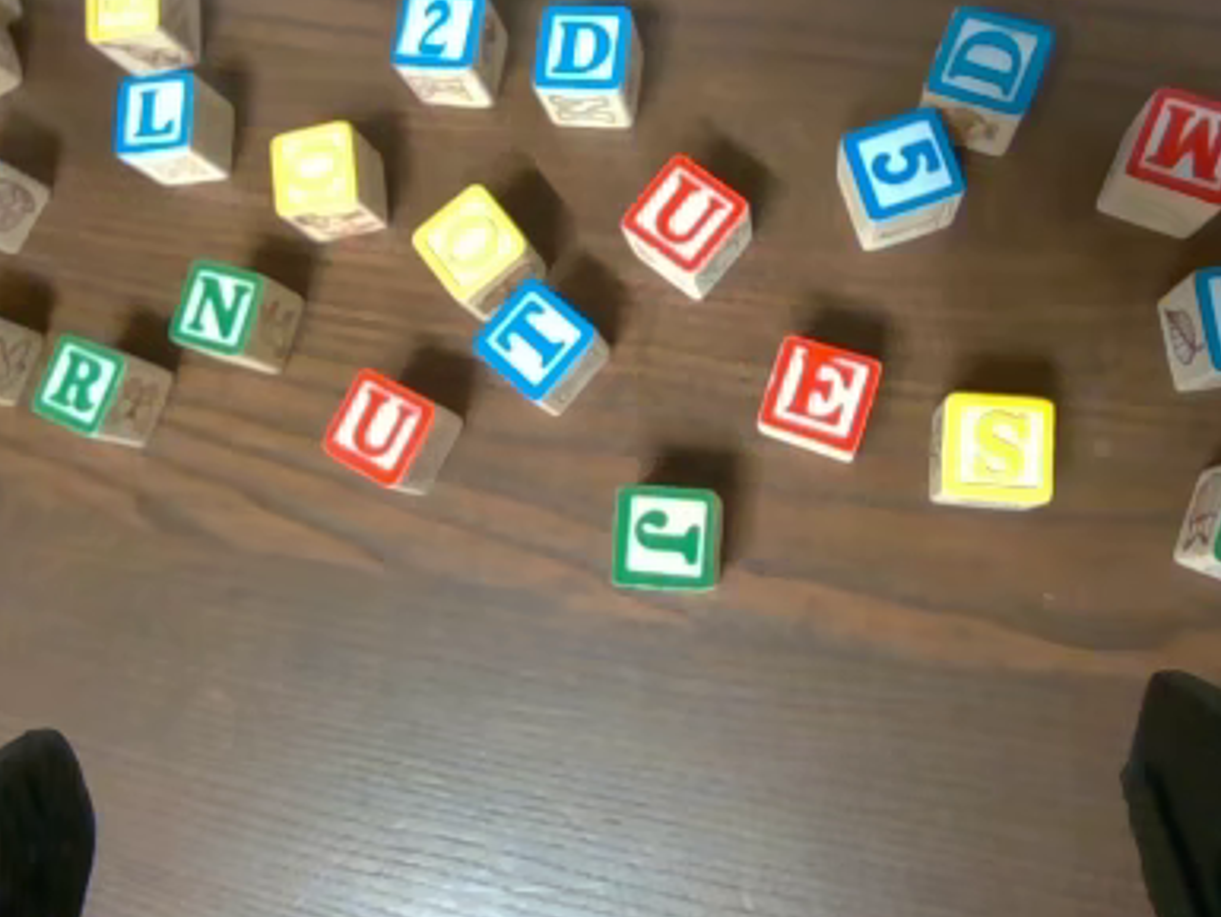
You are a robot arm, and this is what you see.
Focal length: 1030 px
Prompt: the red-faced cube @ [822, 376], width
[cm] A rough figure will do. Just the number.
Response: 3

Prompt: Give me the range from the camera to the yellow cube @ [991, 429]. [cm] A rough figure will do. Just the number.
Response: 29

Prompt: Judging by the image, how wide do you think the green-faced cube @ [667, 515] is? [cm] A rough figure will do. Just the number.
Response: 3

Prompt: Planning a pinch grasp on the yellow cube @ [991, 429]: how wide is it? [cm] A rough figure will do. Just the number.
Response: 3

Prompt: How far does the green-faced cube @ [667, 515] lie from the point of view of this shot? [cm] A rough figure will do. Just the number.
Response: 31

Prompt: How much distance separates the camera from the red-faced cube @ [822, 376]? [cm] A rough figure will do. Just the number.
Response: 31

